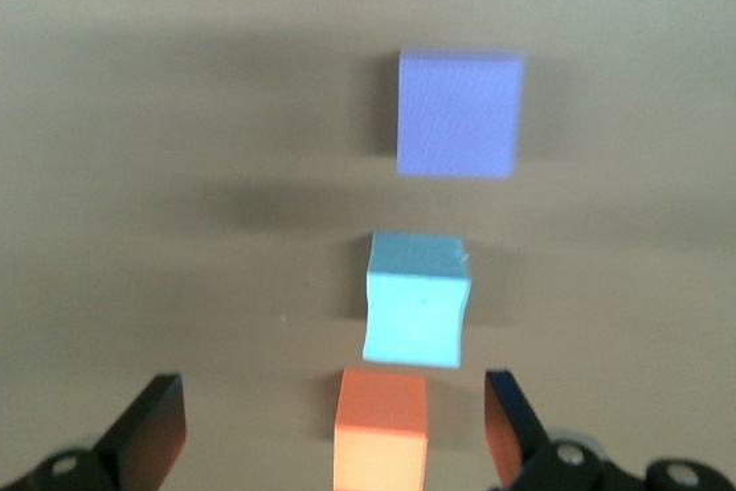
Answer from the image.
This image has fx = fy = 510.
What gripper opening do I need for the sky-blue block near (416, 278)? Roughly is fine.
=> Around 6 cm
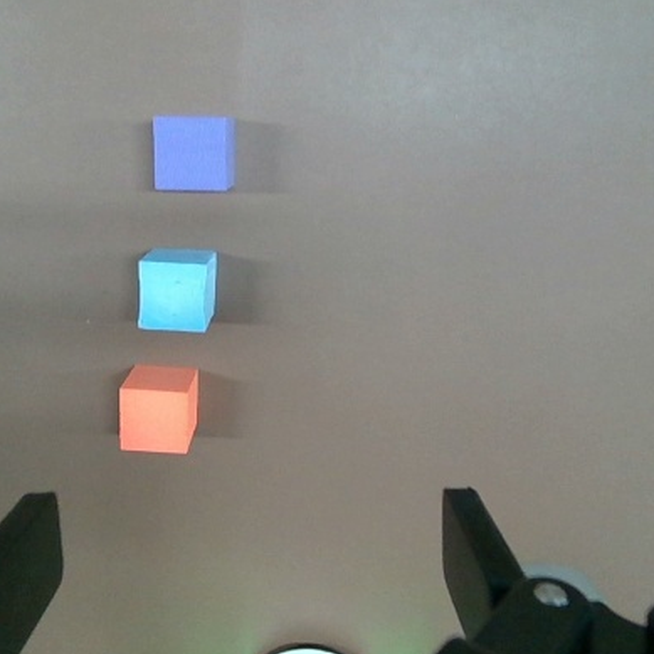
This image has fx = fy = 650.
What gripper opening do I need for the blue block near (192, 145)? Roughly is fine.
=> Around 6 cm
